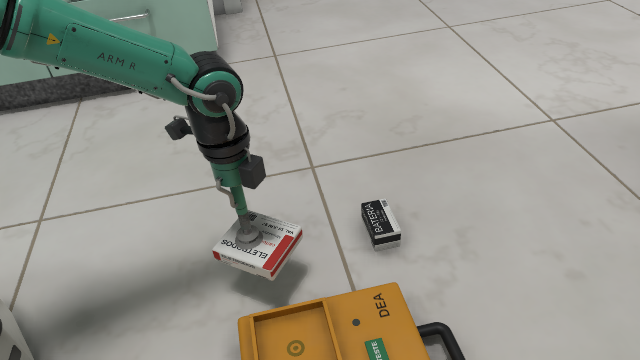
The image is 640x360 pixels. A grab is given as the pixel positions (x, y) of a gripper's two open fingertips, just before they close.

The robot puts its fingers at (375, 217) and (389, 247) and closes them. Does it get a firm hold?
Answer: No

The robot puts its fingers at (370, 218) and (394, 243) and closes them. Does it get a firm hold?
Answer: No

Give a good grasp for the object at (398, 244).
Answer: [[358, 231], [401, 224]]

